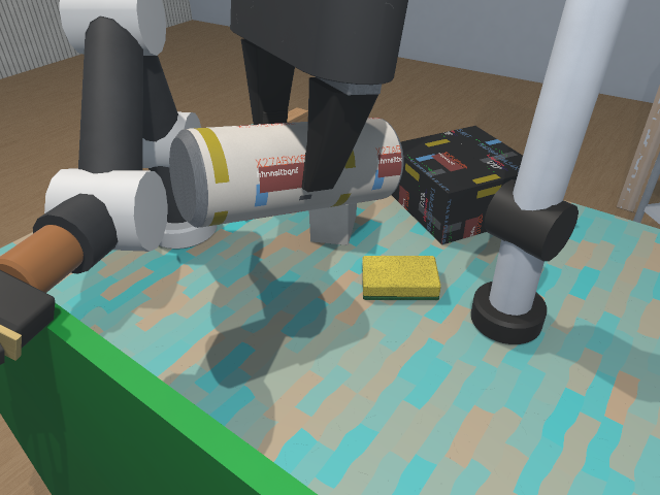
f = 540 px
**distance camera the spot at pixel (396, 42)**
Roughly 241 millimeters.

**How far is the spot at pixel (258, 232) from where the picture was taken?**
849 millimeters from the camera.

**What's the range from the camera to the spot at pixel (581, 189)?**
2126 millimeters from the camera.

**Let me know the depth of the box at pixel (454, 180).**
Somewhere near 784 millimeters.

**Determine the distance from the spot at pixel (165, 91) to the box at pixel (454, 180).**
My estimate is 417 millimeters.

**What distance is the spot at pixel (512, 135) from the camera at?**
It's 2526 millimeters away.

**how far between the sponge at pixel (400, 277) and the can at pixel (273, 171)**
I'd say 452 millimeters.

